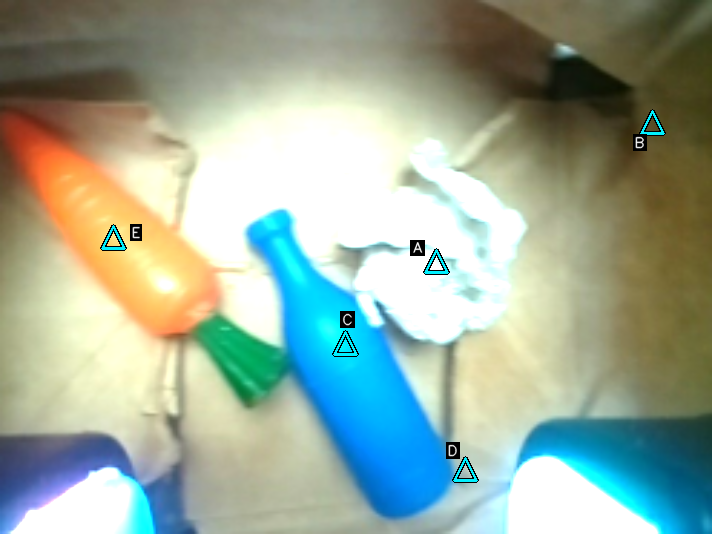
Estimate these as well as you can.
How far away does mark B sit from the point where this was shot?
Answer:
6.1 in.
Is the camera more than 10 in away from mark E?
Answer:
No.
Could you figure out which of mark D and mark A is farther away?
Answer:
Mark D.
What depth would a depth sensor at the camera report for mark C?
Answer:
6.3 in.
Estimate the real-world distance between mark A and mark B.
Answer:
3.0 in.
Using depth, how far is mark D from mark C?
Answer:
3.0 in.
